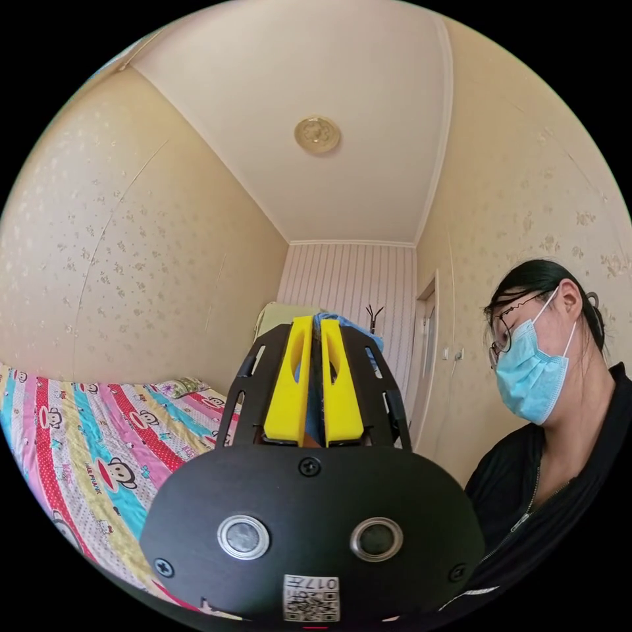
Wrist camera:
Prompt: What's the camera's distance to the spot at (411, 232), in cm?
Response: 244.4 centimetres

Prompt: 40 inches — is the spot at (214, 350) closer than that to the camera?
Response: No

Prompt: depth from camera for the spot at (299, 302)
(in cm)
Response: 304.6 centimetres

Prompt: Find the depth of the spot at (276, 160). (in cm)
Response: 156.4 centimetres

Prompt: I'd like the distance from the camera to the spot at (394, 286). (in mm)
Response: 2716 millimetres

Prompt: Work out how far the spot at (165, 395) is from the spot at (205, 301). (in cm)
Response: 108.2 centimetres

